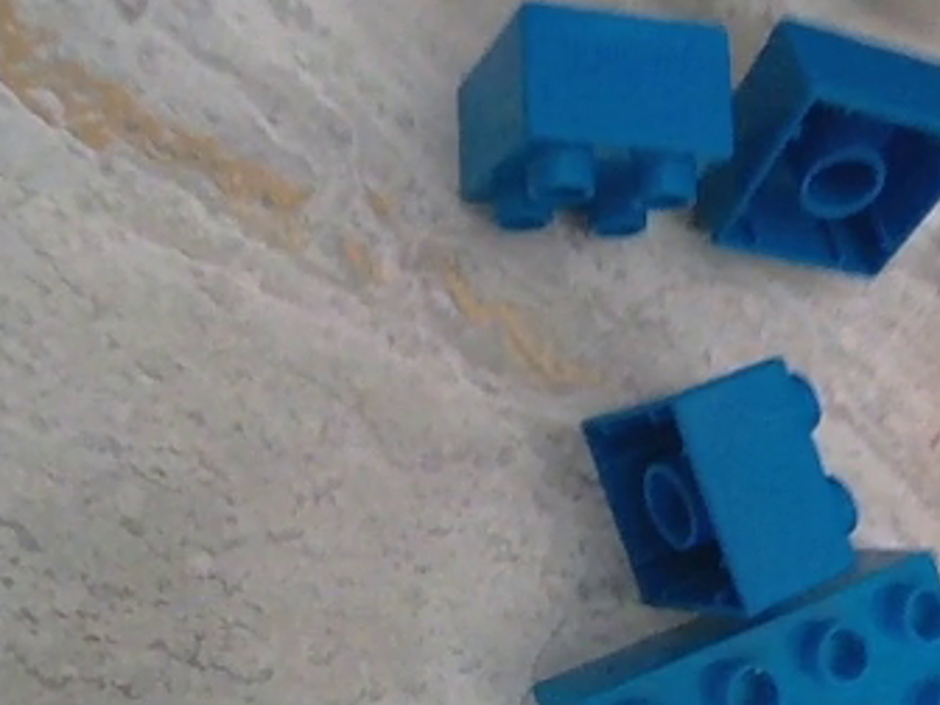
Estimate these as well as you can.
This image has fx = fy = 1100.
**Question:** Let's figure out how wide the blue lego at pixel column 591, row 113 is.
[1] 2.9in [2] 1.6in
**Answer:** 2

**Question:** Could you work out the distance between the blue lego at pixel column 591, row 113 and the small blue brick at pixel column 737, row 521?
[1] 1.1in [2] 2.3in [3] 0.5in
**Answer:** 2

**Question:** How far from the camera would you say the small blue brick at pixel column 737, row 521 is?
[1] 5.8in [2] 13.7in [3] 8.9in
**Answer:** 1

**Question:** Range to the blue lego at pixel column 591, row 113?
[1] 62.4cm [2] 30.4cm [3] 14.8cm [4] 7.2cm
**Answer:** 3

